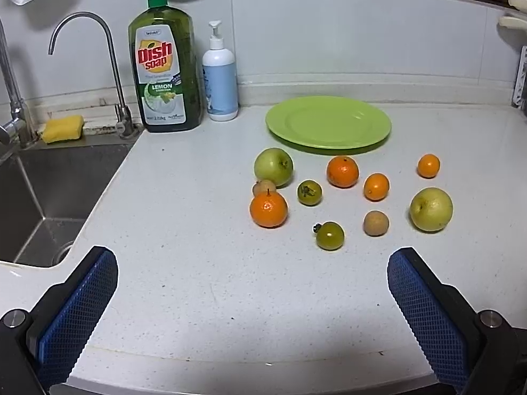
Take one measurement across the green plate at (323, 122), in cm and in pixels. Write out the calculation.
Physical size ≈ 21.9 cm
Edge pixels: (266, 117), (390, 128)
Apparent size = √((390 − 266)² + (128 − 117)²) = 124 px
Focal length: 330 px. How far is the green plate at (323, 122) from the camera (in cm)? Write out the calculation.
Depth = focal length × physical size ÷ apparent size = 330 × 21.9 ÷ 124 = 58.3 cm
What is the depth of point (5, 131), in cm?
54.2
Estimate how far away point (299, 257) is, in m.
0.31
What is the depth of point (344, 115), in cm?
60.4
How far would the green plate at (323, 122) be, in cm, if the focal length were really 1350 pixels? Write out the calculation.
Depth = focal length × physical size ÷ apparent size = 1350 × 21.9 ÷ 124 = 238.4 cm
